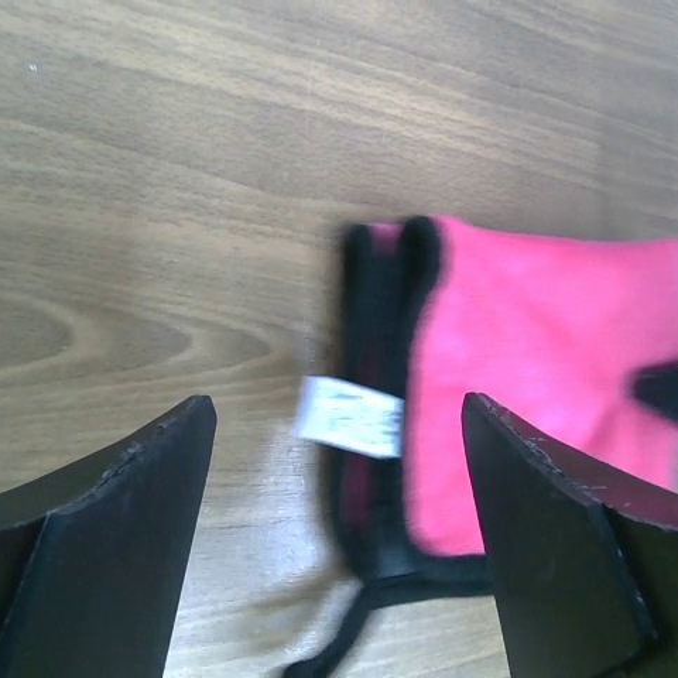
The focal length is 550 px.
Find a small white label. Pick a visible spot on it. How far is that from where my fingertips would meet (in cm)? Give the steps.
Where the fingertips would meet: pixel (335, 409), depth ≈ 14.9 cm
Small white label: pixel (345, 415), depth ≈ 20.8 cm
Forward = object depth - fingertip depth = 20.8 - 14.9 = 5.9 cm
Right of the fingertips ≈ 0.3 cm
Down from the fingertips ≈ 1.0 cm
Straight-line distance = √(forward² + right² + down²) = √(5.9² + 0.3² + 1.0²) = 6.0 cm
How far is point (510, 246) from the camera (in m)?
0.23
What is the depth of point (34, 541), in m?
0.07
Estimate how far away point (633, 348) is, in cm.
26.4
